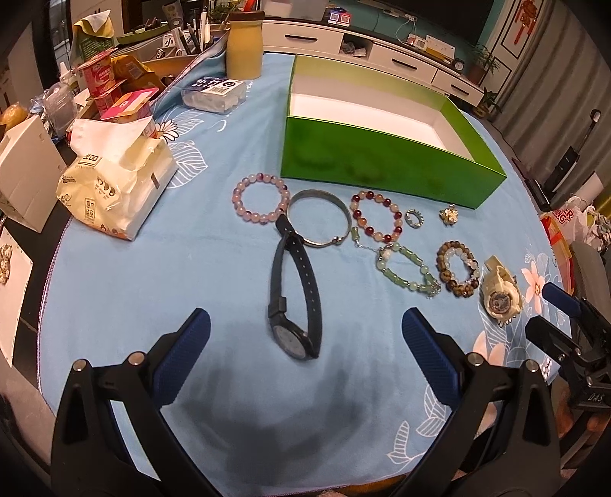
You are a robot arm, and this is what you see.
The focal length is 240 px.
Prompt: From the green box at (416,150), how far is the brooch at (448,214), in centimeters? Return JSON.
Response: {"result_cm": 9.2}

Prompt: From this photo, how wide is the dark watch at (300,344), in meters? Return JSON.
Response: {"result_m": 0.035}

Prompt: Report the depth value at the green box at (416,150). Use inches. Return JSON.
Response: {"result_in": 7.6}

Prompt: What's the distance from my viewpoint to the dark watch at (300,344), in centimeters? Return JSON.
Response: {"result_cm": 13.6}

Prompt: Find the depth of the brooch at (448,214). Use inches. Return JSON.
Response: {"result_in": 9.2}

